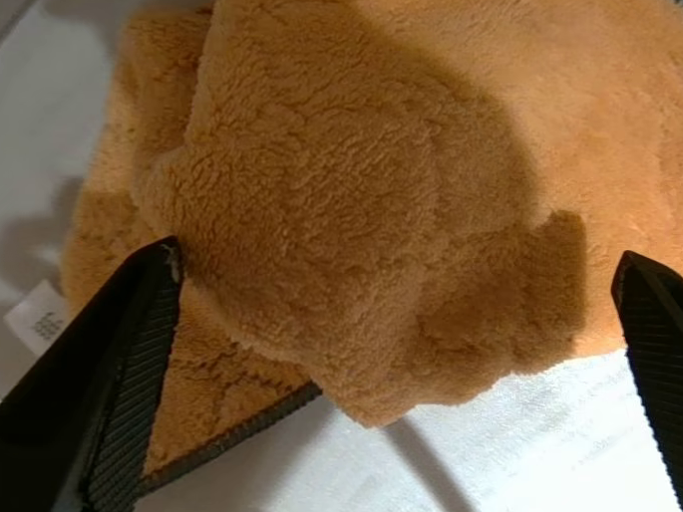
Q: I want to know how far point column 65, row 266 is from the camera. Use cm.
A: Close to 18.6 cm.
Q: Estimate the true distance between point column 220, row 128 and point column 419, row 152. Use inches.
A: Best guess: 1.4 in.
